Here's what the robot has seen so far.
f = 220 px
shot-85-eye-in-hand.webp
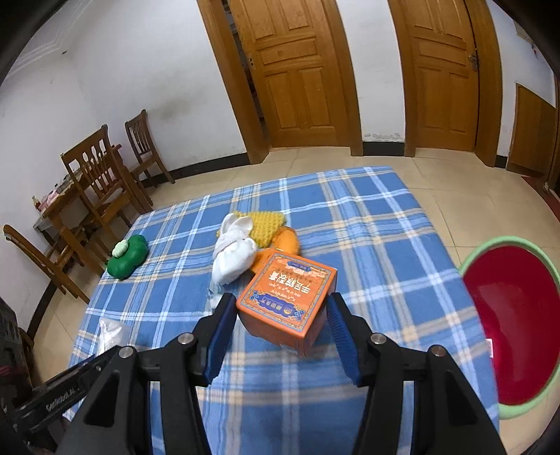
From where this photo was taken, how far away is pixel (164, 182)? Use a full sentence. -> The estimated depth of pixel (164, 182) from the camera is 2233 millimeters.
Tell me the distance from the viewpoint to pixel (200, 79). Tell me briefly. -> The scene depth at pixel (200, 79) is 1299 millimeters.
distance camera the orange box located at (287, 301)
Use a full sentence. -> The camera's distance to the orange box located at (287, 301) comes out to 112 millimeters.
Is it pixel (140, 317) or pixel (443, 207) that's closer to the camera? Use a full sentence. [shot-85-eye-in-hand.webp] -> Weighing pixel (140, 317) against pixel (443, 207) for camera distance, the nearer is pixel (140, 317).
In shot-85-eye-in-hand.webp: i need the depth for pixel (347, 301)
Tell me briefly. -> The distance from the camera to pixel (347, 301) is 187 millimeters.
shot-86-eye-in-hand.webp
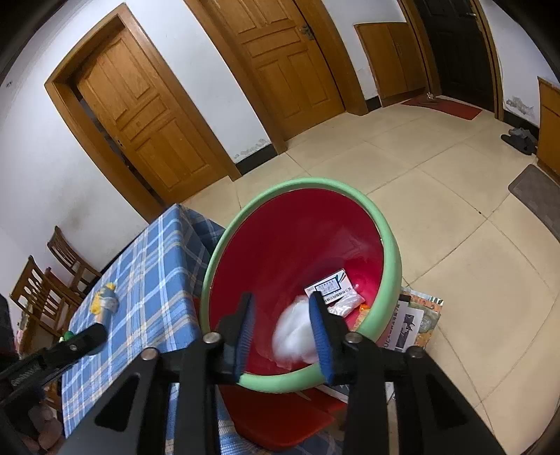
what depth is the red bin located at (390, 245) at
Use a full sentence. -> The depth of the red bin located at (390, 245) is 165 millimeters.
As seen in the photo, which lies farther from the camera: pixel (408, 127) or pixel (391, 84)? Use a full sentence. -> In terms of distance to the camera, between pixel (408, 127) and pixel (391, 84) the larger belongs to pixel (391, 84).
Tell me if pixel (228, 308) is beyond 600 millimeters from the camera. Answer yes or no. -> no
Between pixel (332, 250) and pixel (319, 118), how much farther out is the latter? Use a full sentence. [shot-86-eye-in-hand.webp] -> How much farther pixel (319, 118) is than pixel (332, 250) from the camera: 1443 millimeters.
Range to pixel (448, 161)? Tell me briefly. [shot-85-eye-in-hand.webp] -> The z-distance from the camera to pixel (448, 161) is 1264 millimeters.
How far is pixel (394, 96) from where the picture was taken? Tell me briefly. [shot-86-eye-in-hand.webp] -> The image puts pixel (394, 96) at a depth of 1536 millimeters.
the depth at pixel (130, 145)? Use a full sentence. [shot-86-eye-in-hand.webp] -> From where the picture was taken, pixel (130, 145) is about 1503 millimeters away.
